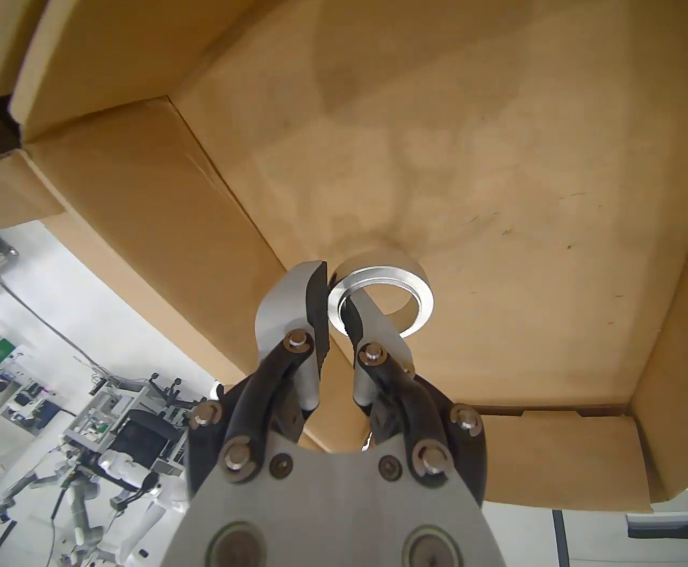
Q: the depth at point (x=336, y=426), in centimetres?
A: That's 21.8 centimetres.
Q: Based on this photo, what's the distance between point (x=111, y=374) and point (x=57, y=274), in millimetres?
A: Roughly 2028 millimetres in a straight line.
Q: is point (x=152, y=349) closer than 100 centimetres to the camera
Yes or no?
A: No.
